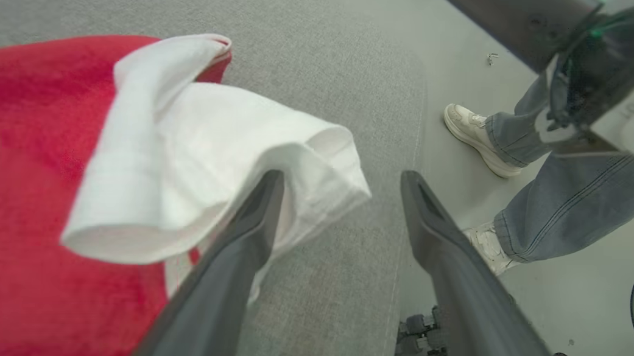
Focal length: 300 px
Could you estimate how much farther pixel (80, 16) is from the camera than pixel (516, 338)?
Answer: approx. 149 mm
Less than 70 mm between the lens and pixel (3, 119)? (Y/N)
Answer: N
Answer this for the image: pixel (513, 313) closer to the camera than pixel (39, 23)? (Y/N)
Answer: Y
